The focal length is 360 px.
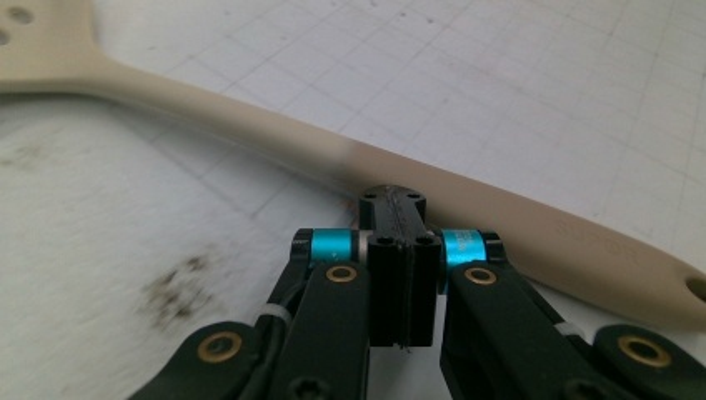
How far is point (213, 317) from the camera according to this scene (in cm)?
9.8

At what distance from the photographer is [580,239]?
9.4 centimetres

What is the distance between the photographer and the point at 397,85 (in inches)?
6.09

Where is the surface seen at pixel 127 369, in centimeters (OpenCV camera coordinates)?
(-5.6, 4.2, 8.9)

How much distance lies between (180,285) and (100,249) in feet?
0.09

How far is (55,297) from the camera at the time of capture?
9.6cm

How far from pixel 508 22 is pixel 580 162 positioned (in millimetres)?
92

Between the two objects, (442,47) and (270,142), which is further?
(442,47)

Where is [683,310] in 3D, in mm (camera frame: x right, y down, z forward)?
(80, 27, 87)

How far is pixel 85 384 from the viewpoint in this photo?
0.09 meters

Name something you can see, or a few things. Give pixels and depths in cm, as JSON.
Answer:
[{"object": "spoon handle", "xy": [275, 142], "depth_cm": 12.1}]

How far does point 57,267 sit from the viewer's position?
3.94 inches

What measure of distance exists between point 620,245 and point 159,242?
0.422 feet

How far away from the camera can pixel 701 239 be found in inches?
5.10

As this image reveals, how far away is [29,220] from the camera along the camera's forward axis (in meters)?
0.11

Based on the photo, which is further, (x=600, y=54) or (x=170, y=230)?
(x=600, y=54)

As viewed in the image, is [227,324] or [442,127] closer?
[227,324]

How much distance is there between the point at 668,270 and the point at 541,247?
3.3 centimetres
